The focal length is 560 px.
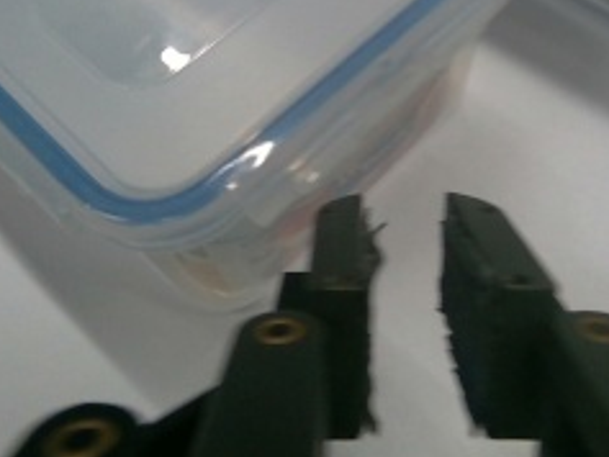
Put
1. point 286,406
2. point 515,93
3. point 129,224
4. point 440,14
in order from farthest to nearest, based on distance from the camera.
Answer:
1. point 515,93
2. point 440,14
3. point 129,224
4. point 286,406

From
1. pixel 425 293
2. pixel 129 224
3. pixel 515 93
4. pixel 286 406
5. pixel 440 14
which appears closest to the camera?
pixel 286 406

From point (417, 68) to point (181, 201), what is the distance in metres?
0.06

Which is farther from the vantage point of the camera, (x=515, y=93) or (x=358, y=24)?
(x=515, y=93)

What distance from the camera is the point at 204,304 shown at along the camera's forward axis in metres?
0.16

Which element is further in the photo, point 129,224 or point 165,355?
point 165,355

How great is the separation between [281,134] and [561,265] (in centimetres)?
9.6

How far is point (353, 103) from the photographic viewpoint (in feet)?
0.38

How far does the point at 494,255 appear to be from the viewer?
0.08m

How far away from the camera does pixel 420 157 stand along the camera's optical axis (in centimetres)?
17.4

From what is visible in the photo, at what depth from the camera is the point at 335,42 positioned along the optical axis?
116 millimetres

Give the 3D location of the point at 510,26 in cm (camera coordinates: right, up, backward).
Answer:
(7.4, 7.3, -19.3)

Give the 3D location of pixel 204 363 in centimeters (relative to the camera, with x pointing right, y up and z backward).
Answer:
(-2.7, -3.6, -15.6)

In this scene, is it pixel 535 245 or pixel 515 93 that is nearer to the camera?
pixel 535 245

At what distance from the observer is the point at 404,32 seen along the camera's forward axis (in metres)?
0.12

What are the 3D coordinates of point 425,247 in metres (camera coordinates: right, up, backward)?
(0.035, -0.006, -0.161)

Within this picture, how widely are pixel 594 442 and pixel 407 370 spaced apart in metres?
0.10

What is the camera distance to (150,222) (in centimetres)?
10.0

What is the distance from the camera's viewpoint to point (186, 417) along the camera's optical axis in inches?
2.55

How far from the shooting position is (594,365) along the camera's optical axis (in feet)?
0.20

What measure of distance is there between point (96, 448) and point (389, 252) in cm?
11.5

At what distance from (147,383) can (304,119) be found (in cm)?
8.8
